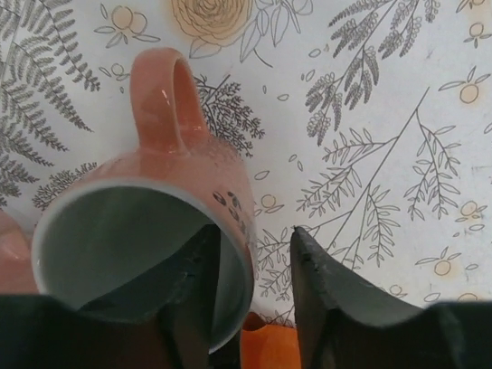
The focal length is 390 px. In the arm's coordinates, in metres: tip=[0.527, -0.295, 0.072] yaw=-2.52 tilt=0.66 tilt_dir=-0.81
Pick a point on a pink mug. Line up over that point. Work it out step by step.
Pink mug: at (164, 154)
Where the gripper would land: (266, 199)
Error right in the image ≈ -0.028 m
Error up in the image ≈ 0.032 m
Image right, in the arm's axes = (cos(yaw), sin(yaw)) = (cos(-2.52), sin(-2.52)) = (-0.813, -0.582)
Image up, in the arm's axes = (-sin(yaw), cos(yaw)) = (0.582, -0.813)
Move = error right × image right + error up × image up = -0.028 × (-0.813, -0.582) + 0.032 × (0.582, -0.813) = (0.041, -0.010) m
Target = tip + move = (0.527, -0.295) + (0.041, -0.010) = (0.568, -0.305) m
Distance to move = √(0.041² + (-0.010)²) = 0.042 m
Lined up already (within 0.02 m)? 0.042 ≥ 0.02, so no
